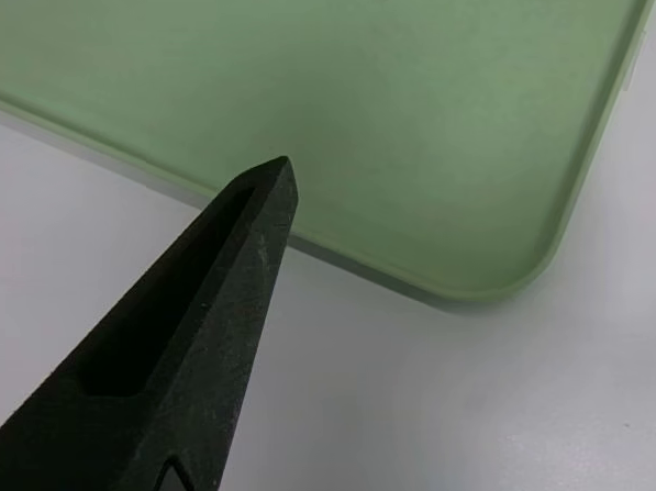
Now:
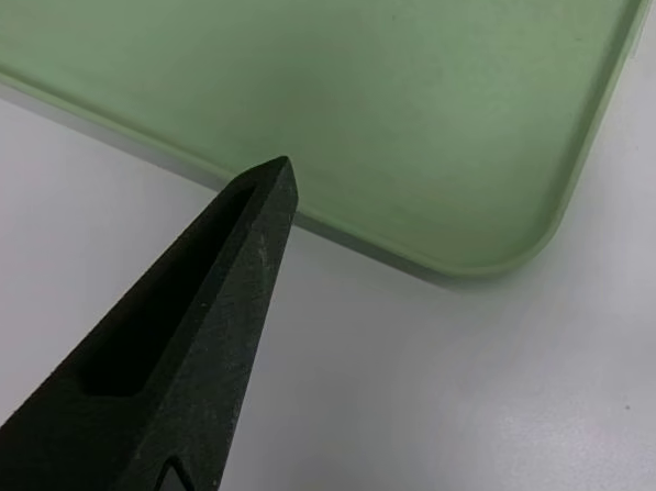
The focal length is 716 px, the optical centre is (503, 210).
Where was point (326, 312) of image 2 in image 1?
[334, 335]
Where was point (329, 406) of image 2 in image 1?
[336, 426]
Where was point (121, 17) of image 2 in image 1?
[140, 57]
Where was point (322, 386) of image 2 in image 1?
[330, 406]
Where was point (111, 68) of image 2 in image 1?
[131, 105]
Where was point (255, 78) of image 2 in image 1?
[266, 113]
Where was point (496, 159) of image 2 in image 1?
[495, 187]
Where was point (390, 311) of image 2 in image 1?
[395, 333]
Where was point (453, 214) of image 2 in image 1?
[455, 240]
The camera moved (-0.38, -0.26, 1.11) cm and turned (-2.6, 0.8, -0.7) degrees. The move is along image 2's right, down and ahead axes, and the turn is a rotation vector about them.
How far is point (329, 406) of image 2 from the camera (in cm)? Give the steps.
Same point in image 1: (336, 426)
Lens distortion: small
Corrected for the turn = (336, 426) rotated by (2.6, -0.8, 0.7) degrees = (325, 390)
Parallax in y = 390 − 406 = -16 px
Pixels from centre = 390 − 210 = 180 px
Depth = (focal length × move down − pixels from centre × move ahead) ÷ parallax = (716 × (-0.26) − 180 × 1.11) ÷ (-16) = (-186.16 − 199.8) ÷ (-16) = -385.96 ÷ (-16) = 24.1 cm
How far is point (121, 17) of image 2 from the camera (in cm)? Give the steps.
Same point in image 1: (140, 57)
Lens distortion: small
Corrected for the turn = (140, 57) rotated by (2.6, -0.8, 0.7) degrees = (125, 17)
Parallax in x = 125 − 121 = 4 px, too small to triangulate
Depth by eye ≈ 26.3 cm
